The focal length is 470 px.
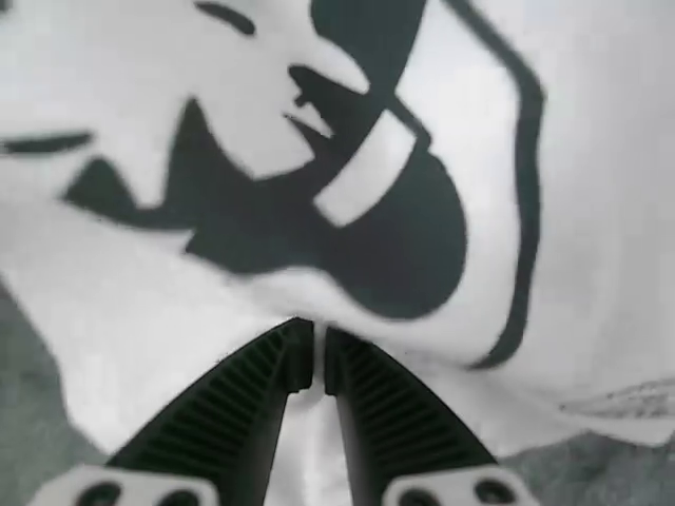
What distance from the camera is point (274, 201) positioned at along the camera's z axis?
13.4 cm

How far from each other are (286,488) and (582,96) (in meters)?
0.153

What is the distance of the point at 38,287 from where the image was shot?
14.5cm

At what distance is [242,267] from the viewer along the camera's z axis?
0.461ft

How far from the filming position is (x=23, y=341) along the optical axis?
15.2cm

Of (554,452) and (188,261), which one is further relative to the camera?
(554,452)

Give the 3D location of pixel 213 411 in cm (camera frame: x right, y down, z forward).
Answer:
(-2.6, 3.1, 9.3)

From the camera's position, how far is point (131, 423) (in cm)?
15.4

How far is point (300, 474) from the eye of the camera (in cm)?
16.3

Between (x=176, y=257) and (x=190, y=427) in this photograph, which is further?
(x=176, y=257)

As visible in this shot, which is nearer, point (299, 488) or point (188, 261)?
point (188, 261)

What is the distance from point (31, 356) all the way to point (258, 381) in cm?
9.9

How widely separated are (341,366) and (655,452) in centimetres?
14.1

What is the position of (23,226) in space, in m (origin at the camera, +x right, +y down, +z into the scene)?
(-0.093, -0.008, 0.137)

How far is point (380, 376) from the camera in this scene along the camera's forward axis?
10.6cm

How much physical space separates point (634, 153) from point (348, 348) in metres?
0.093

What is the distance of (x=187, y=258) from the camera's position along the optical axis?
0.141 m

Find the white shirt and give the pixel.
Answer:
(317, 211)
